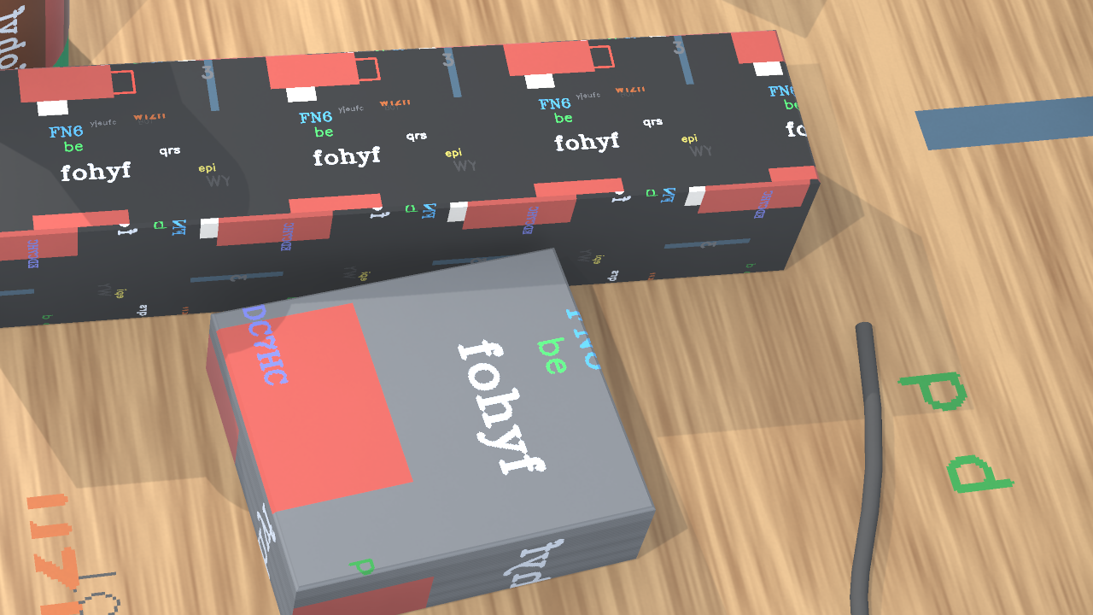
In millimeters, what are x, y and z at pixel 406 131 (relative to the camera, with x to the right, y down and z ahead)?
(-31, -40, 586)

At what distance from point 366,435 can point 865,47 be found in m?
0.19

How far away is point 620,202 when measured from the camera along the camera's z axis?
23.19 inches

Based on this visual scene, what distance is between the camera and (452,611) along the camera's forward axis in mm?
566

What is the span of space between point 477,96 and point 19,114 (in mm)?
103

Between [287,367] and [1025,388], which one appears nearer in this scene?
[287,367]

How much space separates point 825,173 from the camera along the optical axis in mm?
647

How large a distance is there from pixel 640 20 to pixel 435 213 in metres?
0.11

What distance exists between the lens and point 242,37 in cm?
64.1

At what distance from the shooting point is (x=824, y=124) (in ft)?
2.15

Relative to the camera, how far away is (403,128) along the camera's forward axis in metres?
0.59

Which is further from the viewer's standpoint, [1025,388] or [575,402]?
[1025,388]

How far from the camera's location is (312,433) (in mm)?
556

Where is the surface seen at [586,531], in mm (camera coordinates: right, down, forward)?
(9, 48, 558)

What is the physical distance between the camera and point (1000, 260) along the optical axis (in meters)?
0.64

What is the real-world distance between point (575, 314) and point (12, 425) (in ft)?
0.42

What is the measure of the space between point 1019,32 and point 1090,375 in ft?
0.34

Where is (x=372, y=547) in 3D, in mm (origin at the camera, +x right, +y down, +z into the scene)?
(-36, 50, 544)

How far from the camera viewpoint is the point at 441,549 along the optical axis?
0.55 m

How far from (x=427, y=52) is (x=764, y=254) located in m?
0.09
